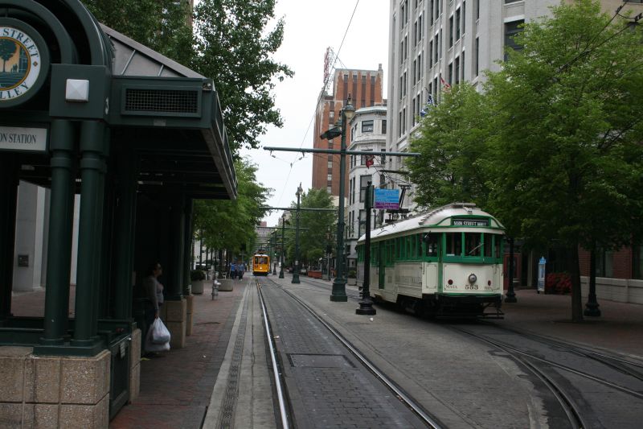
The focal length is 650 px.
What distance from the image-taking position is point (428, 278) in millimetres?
18672

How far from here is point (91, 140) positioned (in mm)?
6129

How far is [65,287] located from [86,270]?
0.88 ft

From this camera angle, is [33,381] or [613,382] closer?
[33,381]

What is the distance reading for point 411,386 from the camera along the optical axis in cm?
949

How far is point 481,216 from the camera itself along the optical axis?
18.8 metres

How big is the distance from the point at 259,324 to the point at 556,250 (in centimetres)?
2646

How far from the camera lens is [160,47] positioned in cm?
1881

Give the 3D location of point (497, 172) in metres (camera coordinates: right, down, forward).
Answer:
(5.48, -1.30, 20.30)

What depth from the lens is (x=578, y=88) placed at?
18.2 m

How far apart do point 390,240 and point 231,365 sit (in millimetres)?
13597

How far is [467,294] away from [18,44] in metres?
14.6

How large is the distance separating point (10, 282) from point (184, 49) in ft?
42.2

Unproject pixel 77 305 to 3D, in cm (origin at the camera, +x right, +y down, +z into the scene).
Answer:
(-224, 83, 600)

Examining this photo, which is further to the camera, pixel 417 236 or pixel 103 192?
pixel 417 236

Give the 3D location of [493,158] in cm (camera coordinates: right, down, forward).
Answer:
(586, -192, 2230)

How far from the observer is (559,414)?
793 centimetres

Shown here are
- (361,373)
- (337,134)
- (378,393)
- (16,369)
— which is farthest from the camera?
(337,134)

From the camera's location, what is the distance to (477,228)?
1866 cm

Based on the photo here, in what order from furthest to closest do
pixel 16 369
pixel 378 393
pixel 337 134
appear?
pixel 337 134
pixel 378 393
pixel 16 369

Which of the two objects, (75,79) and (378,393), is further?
(378,393)

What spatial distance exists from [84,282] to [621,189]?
15.6 m

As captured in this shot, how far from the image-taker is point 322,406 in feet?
26.5
